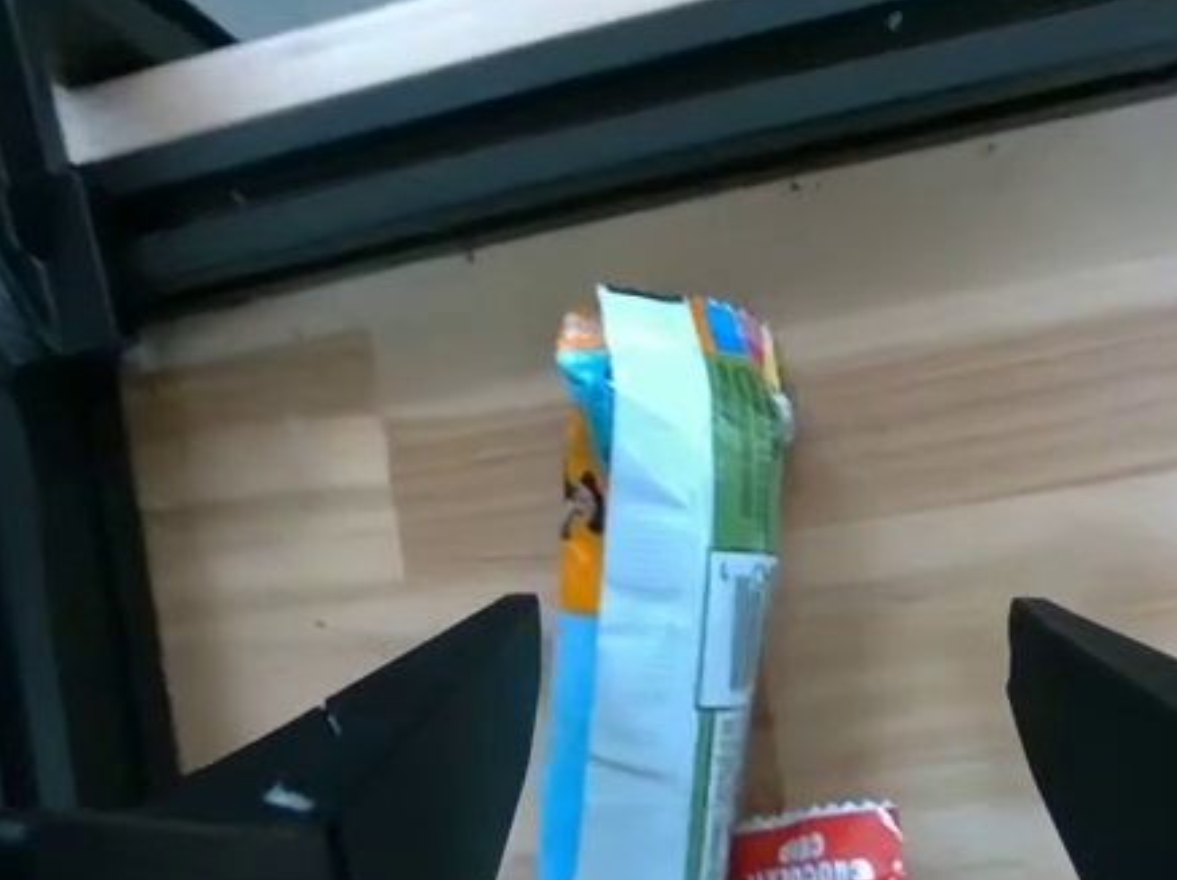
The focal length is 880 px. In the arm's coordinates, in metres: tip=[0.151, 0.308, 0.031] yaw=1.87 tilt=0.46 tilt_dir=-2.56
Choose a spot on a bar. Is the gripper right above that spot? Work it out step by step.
Bar: pixel (663, 622)
Going straight down, the gripper lands at: (783, 620)
Offset right in the picture ≈ -0.014 m
Offset up in the picture ≈ 0.001 m
Picture right, in the arm's axes = (cos(yaw), sin(yaw)) = (cos(1.87), sin(1.87)) = (-0.295, 0.956)
Picture up, in the arm's axes = (-sin(yaw), cos(yaw)) = (-0.956, -0.295)
Move = offset right × picture right + offset up × picture up = -0.014 × (-0.295, 0.956) + 0.001 × (-0.956, -0.295) = (0.003, -0.014) m
Target = tip + move = (0.151, 0.308) + (0.003, -0.014) = (0.154, 0.294) m
Distance to move = √(0.003² + (-0.014)²) = 0.014 m
Lined up (within 0.02 m)? 0.014 < 0.02, so yes
